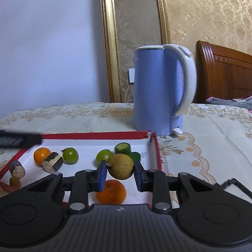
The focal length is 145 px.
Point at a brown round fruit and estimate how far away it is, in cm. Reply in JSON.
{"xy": [121, 166], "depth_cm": 13.1}
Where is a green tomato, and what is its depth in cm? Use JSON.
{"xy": [71, 155], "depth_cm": 28.0}
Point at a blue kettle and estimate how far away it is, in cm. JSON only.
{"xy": [157, 90], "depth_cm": 33.1}
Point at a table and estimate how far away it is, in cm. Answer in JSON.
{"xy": [218, 147], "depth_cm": 29.6}
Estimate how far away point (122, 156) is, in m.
0.14
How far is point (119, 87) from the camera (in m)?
0.87
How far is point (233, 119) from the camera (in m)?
0.42
